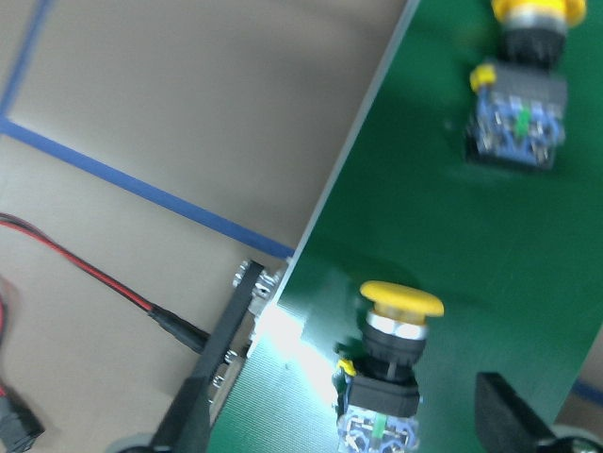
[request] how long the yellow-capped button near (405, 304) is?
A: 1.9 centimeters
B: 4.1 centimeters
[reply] B
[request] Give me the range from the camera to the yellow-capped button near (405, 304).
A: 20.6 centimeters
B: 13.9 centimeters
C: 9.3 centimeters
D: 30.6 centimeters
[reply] A
